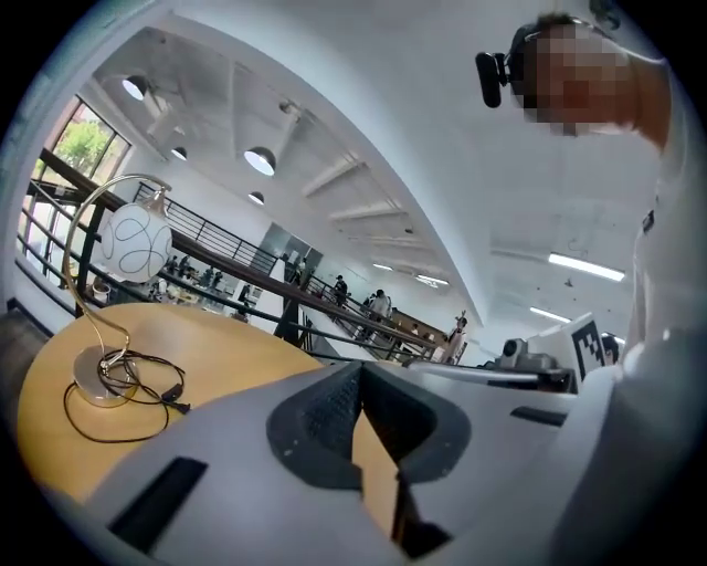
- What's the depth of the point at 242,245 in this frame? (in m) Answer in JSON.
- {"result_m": 5.14}
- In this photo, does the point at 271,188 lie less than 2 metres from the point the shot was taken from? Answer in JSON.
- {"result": false}
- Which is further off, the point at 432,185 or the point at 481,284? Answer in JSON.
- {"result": "point at 481,284"}
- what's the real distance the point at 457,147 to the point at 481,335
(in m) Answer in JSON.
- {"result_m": 5.13}
